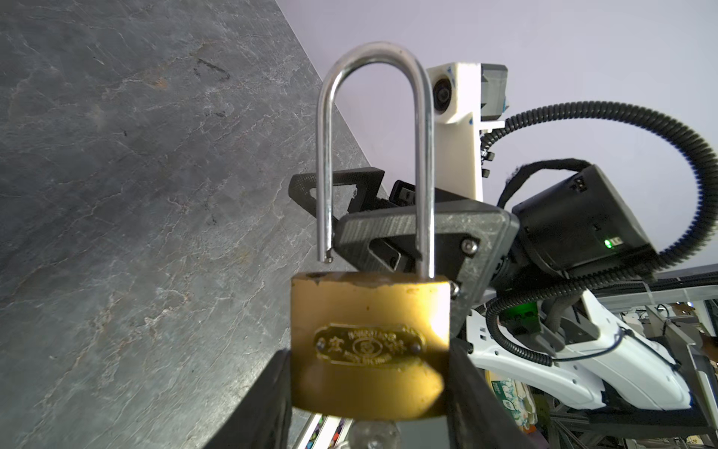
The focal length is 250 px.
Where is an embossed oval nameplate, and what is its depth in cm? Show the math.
Location: (385, 347)
Opposite edges: (314, 345), (424, 346)
Apparent size = √((424 - 314)² + (346 - 345)²) = 110 px
Real size ≈ 3.7 cm
Depth = focal length × real size / apparent size = 250 × 3.7 / 110 = 8.4 cm
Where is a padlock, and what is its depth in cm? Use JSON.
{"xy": [370, 321], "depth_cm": 8.3}
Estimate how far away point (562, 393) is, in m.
0.338
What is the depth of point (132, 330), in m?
0.218
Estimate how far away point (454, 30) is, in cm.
45.5
